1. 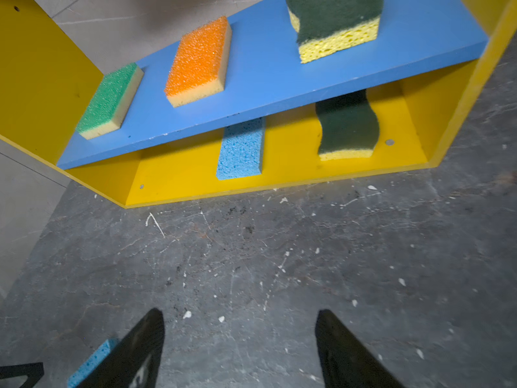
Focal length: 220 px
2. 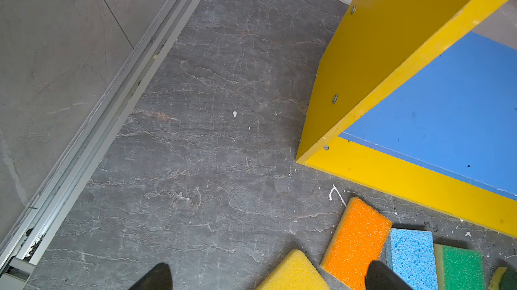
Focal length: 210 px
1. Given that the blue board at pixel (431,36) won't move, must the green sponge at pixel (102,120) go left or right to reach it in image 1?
Right
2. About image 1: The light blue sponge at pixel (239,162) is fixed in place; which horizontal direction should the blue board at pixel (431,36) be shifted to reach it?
Left
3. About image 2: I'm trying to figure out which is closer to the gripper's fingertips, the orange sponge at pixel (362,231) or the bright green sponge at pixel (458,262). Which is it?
The orange sponge
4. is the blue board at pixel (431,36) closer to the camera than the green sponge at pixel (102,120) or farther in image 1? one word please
Closer
